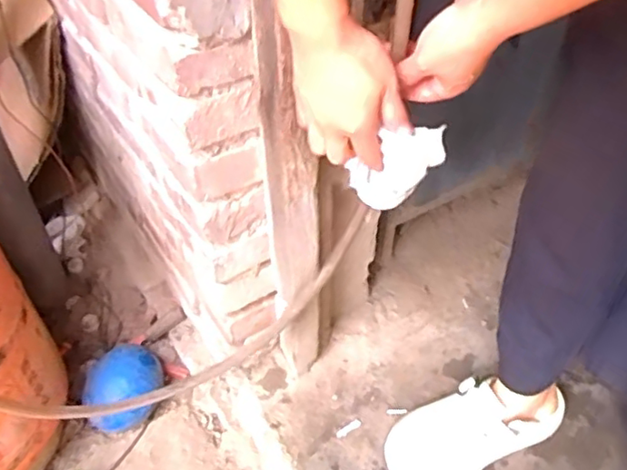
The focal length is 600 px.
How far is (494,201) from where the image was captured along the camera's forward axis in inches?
44.65

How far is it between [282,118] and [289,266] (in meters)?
0.203

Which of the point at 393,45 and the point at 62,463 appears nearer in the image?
the point at 393,45

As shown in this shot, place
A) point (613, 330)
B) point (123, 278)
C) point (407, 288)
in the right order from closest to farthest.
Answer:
point (613, 330) → point (407, 288) → point (123, 278)

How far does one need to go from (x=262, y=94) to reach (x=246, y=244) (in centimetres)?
21.0

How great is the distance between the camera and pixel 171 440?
0.904m

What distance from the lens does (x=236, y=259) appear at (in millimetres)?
732

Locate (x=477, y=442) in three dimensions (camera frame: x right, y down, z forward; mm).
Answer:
(201, 254, 733)

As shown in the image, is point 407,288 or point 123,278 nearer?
point 407,288

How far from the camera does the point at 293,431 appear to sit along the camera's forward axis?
0.811m

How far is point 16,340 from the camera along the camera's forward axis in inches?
29.15

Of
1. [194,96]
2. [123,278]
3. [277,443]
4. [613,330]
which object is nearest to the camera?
[194,96]

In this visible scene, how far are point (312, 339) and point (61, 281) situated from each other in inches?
20.56

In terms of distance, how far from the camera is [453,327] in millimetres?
926

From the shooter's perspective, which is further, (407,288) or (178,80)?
(407,288)

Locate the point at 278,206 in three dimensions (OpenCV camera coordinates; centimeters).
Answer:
(-3.9, -3.2, 66.3)

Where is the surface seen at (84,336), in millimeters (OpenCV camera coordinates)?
(-402, 177, 1049)

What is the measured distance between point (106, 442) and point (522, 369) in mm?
612

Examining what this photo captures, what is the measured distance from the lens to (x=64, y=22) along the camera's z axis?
2.821ft

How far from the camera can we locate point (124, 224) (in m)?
1.202

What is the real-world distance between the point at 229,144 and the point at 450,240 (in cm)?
58.0

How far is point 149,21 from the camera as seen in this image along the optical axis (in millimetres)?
534

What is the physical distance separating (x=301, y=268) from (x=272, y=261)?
0.225 feet
